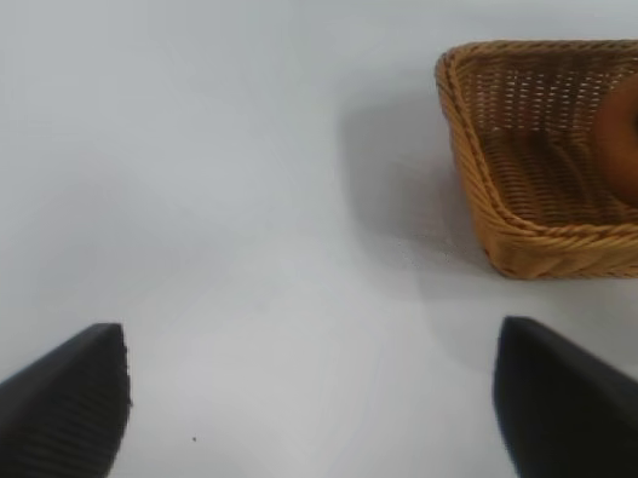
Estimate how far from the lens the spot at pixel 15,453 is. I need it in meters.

Close to 0.08 m.

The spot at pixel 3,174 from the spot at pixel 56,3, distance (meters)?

The distance is about 0.25 m.

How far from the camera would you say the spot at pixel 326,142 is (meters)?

0.53 m.

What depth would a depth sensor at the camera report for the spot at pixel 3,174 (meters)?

0.50 m from the camera.

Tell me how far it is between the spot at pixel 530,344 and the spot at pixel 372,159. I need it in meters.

It's about 0.42 m.

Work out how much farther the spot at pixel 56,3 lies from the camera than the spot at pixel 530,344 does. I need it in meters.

0.54 m.

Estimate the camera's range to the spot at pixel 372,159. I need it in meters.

About 0.52 m from the camera.

